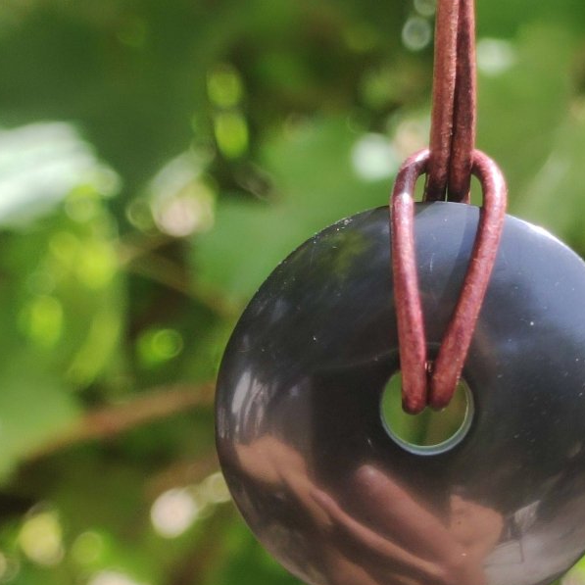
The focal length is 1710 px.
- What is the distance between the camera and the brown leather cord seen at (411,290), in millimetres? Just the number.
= 166
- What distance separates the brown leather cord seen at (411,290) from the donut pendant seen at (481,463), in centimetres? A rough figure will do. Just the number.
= 2
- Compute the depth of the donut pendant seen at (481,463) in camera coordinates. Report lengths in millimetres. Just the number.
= 172
